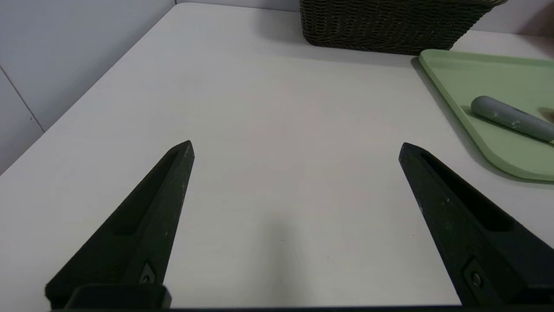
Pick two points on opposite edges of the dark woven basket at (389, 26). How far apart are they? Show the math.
Physical span ≈ 24.2 cm
Edge pixels: (302, 27), (470, 27)
Span in the image = 470 - 302 = 168 px
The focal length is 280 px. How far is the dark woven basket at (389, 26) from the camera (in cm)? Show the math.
Distance = focal length * physical span / span in the image = 280 * 24.2 / 168 = 40.3 cm
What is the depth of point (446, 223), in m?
0.091
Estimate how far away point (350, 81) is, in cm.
36.7
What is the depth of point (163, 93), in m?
0.316
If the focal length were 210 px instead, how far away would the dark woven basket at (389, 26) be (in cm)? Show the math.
Distance = focal length * physical span / span in the image = 210 * 24.2 / 168 = 30.2 cm
